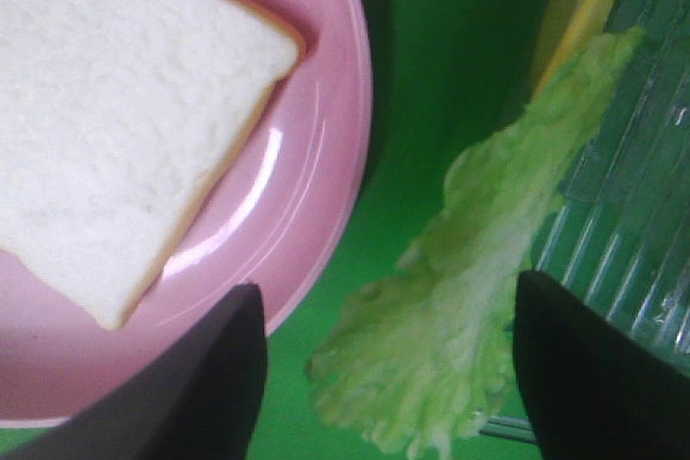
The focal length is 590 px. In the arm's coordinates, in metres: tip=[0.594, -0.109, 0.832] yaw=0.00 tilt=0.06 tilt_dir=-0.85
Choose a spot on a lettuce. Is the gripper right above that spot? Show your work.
Lettuce: at (476, 295)
Where the gripper would land: (381, 319)
Offset right in the image: about 0.025 m
Offset up in the image: about -0.010 m, after correcting for the viewing angle (in raw pixels, the point is above the landing spot)
Image right, in the arm's axes = (cos(yaw), sin(yaw)) = (cos(0.00), sin(0.00)) = (1.000, 0.000)
Image up, in the arm's axes = (-sin(yaw), cos(yaw)) = (0.000, 1.000)
Move = offset right * image right + offset up * image up = 0.025 * (1.000, 0.000) + (-0.010) * (0.000, 1.000) = (0.025, -0.010) m
Goal = tip + move = (0.594, -0.109) + (0.025, -0.010) = (0.619, -0.119) m
Distance to move = sqrt(0.025^2 + (-0.010)^2) = 0.027 m
Lined up (within 0.02 m)? 0.027 >= 0.02, so no
